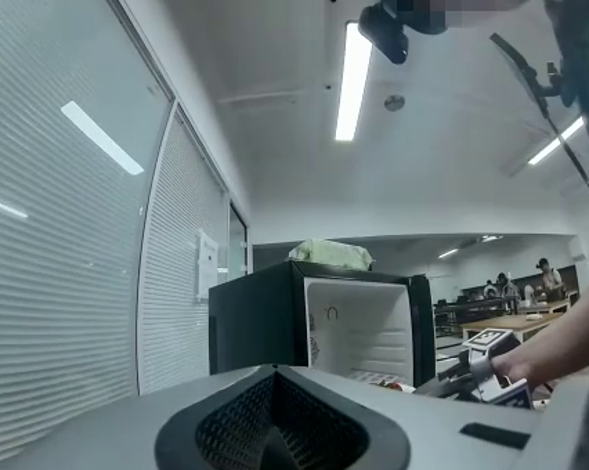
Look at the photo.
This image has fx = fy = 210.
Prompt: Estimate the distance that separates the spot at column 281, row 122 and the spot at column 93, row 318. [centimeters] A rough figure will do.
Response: Around 287 centimeters, point to point.

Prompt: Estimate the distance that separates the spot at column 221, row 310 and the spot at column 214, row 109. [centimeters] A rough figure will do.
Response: Around 204 centimeters, point to point.

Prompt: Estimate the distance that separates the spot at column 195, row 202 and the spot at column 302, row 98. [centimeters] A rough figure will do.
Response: Around 194 centimeters, point to point.

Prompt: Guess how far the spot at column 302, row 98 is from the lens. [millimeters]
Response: Somewhere near 2382 millimeters.

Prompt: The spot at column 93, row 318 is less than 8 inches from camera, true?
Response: no

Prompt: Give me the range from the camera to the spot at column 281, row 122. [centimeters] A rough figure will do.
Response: Looks like 267 centimeters.

